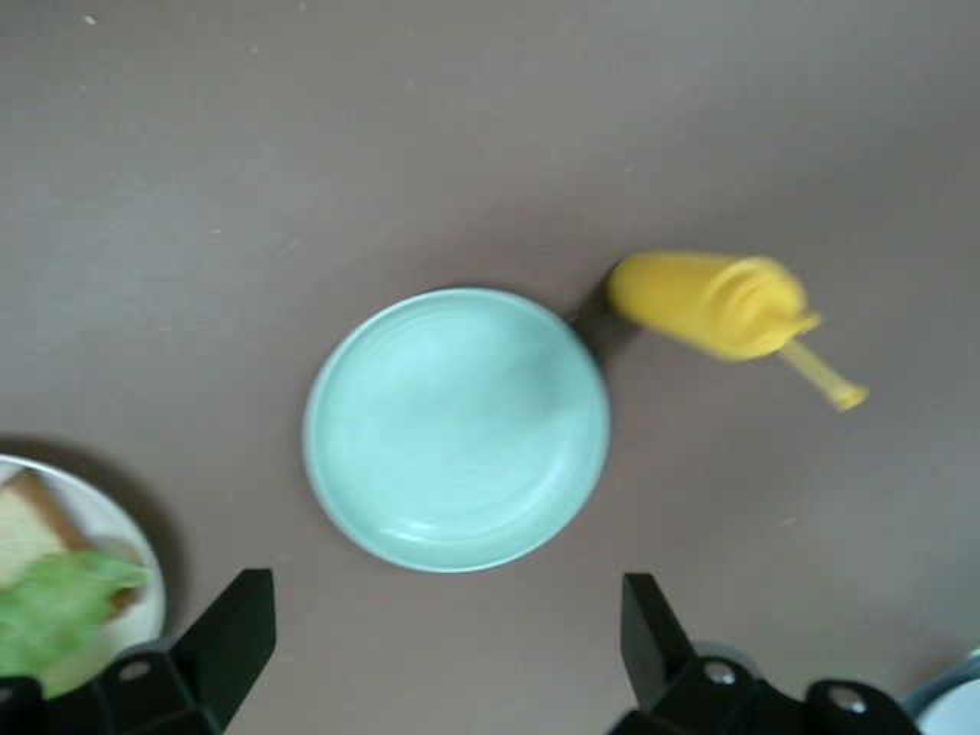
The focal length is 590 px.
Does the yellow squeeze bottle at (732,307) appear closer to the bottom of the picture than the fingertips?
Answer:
No.
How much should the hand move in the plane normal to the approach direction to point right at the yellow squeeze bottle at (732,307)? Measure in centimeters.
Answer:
Move the gripper 12.0 centimeters to the right and 7.6 centimeters up.
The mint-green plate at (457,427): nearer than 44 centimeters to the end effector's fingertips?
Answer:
yes
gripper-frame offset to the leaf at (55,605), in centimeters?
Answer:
The hand-frame displacement from the fingertips to the leaf at (55,605) is 26.1 centimeters to the left, 11.1 centimeters down and 19.5 centimeters forward.
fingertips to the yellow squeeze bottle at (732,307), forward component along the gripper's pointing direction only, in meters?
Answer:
Close to 0.113 meters.
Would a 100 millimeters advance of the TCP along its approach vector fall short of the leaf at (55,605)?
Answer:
yes
